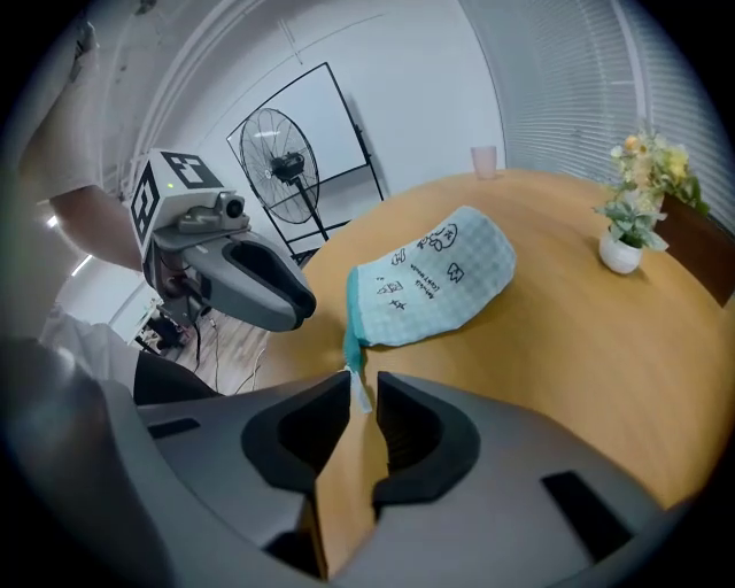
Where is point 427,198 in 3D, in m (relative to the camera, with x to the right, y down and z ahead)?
(0.169, -0.260, 0.433)

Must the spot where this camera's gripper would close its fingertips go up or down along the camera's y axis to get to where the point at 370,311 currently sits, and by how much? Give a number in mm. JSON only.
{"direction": "up", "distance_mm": 32}

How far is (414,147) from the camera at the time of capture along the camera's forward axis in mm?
1235

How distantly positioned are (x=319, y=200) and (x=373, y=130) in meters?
0.90

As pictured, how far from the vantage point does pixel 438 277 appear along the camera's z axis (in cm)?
17.3

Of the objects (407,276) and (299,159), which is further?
(299,159)

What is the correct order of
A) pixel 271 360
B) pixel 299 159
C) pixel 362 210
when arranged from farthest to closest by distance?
pixel 362 210
pixel 299 159
pixel 271 360

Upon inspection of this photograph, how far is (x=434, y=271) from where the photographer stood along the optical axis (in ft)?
0.57

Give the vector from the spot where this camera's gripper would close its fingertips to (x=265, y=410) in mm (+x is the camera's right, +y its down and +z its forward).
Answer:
(-31, -8, -54)

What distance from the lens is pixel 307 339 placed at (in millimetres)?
207

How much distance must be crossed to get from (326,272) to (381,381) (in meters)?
0.25

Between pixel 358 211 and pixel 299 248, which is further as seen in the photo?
pixel 299 248

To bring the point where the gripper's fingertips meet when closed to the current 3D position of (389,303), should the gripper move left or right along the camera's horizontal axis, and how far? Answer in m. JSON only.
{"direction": "right", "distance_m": 0.031}

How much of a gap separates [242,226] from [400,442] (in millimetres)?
216

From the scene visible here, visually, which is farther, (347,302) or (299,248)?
(299,248)

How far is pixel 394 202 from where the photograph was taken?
492 millimetres

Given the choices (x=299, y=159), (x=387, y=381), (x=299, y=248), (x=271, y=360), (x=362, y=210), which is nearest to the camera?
(x=387, y=381)

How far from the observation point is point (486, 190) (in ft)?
1.20

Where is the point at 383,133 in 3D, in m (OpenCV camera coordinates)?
(0.144, -1.387, 1.211)

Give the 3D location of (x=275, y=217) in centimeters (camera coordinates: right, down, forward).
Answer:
(-120.9, -98.2, 204.4)

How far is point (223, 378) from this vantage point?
138.1 centimetres

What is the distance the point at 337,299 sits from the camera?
0.24 meters

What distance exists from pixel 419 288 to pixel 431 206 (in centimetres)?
30.0

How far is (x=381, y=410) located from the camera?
0.308ft

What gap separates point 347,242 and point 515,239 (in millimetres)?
316

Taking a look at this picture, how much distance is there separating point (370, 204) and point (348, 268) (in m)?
1.61

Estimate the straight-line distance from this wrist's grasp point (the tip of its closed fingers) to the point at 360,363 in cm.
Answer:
5.0
